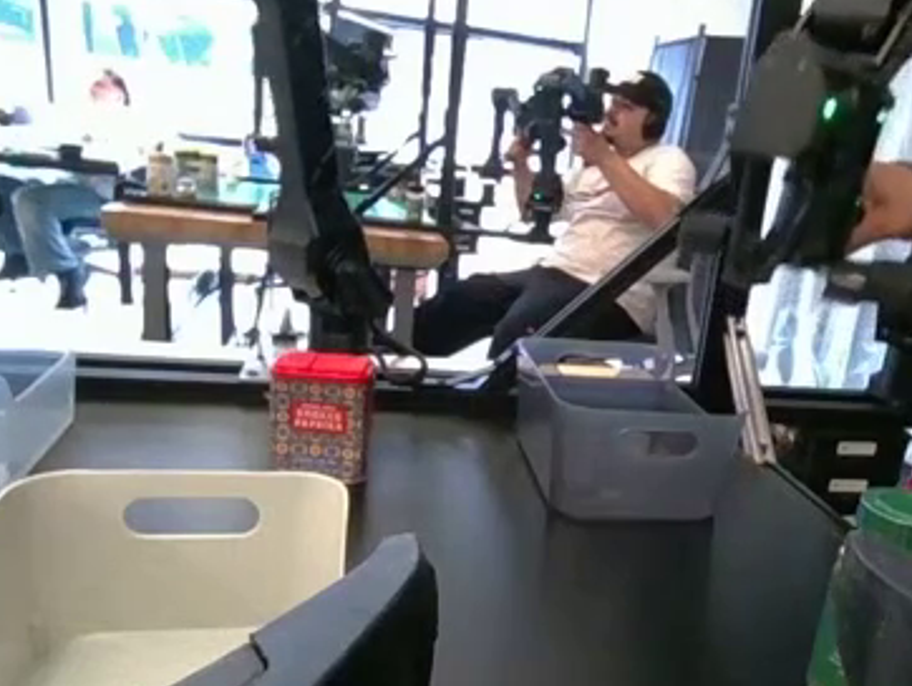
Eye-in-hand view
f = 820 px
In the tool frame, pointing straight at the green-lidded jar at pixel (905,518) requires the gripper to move down.
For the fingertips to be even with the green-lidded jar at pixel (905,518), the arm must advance 0.23 m.
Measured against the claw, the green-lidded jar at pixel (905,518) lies right.
